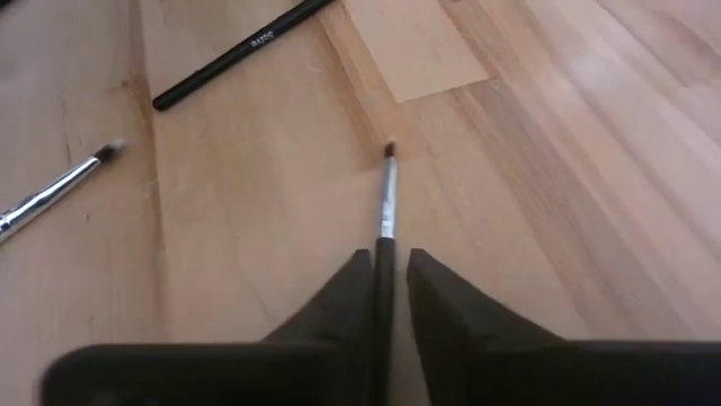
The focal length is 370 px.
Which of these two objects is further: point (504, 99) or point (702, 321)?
point (504, 99)

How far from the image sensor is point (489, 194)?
8.4 cm

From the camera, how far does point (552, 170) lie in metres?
0.086

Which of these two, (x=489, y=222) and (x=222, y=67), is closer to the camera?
(x=489, y=222)

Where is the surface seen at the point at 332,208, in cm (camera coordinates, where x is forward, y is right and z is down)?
(8.3, -0.5, 0.1)

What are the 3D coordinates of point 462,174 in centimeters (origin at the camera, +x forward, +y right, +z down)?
(8.6, 2.5, -0.7)

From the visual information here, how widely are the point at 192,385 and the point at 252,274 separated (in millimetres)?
47

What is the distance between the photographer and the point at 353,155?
8.8 cm

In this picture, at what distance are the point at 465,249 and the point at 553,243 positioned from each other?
1.9 cm

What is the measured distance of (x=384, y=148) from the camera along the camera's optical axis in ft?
0.292

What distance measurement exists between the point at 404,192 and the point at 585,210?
1.60 inches

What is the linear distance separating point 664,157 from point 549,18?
0.052 meters

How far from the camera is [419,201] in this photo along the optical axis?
84mm

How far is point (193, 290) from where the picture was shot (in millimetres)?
78

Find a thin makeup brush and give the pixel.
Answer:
(386,193)

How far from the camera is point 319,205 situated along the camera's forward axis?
0.273 ft

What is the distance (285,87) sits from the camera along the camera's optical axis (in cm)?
9.8
